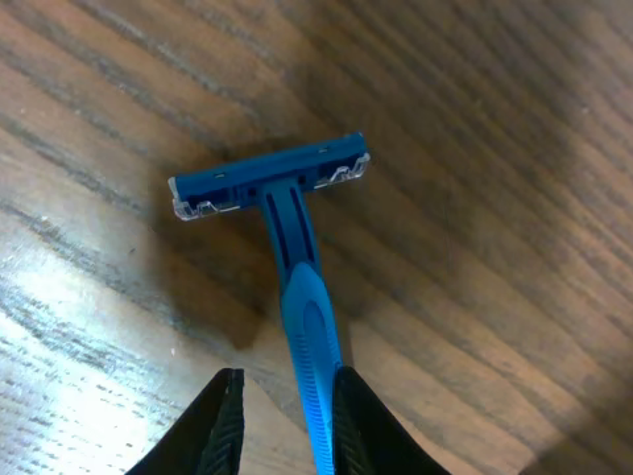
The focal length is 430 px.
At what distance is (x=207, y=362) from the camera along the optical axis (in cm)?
10.6

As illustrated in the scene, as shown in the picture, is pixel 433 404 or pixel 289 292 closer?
pixel 289 292

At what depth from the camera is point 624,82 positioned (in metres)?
0.119

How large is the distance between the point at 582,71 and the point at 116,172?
118 millimetres

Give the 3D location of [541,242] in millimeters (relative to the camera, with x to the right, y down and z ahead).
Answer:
(62, 1, 123)

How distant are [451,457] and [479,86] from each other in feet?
0.349

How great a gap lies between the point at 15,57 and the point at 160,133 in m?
0.032

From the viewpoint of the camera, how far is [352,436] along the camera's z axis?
0.236 ft

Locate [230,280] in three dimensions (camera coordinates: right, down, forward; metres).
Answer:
(-0.021, 0.010, 0.103)

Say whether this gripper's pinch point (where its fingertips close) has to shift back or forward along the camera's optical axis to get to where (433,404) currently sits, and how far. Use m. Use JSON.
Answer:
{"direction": "forward", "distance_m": 0.032}

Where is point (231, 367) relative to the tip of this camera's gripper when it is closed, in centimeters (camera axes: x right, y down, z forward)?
(-1.2, -0.1, 1.2)

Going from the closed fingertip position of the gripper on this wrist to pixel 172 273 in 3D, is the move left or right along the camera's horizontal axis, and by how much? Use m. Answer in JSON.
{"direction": "left", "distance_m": 0.025}

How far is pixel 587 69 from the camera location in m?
0.115

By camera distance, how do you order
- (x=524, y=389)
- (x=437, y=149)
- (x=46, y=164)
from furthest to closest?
(x=524, y=389) > (x=437, y=149) > (x=46, y=164)

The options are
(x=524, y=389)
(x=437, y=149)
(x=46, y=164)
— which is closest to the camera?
(x=46, y=164)

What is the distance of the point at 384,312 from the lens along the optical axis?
0.116m

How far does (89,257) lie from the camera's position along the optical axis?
93 mm

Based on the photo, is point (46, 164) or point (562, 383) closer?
point (46, 164)

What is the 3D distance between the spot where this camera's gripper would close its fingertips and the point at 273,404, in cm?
2.2

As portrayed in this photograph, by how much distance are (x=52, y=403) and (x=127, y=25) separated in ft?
0.291

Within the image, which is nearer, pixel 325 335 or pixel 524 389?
pixel 325 335

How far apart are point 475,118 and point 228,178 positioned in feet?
0.208

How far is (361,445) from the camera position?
66 millimetres

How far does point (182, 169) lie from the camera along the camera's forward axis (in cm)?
9.5

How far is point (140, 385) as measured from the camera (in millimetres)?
102

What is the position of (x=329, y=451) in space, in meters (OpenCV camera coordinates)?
(0.003, 0.053, 0.106)

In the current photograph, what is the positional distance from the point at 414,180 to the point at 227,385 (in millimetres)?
66
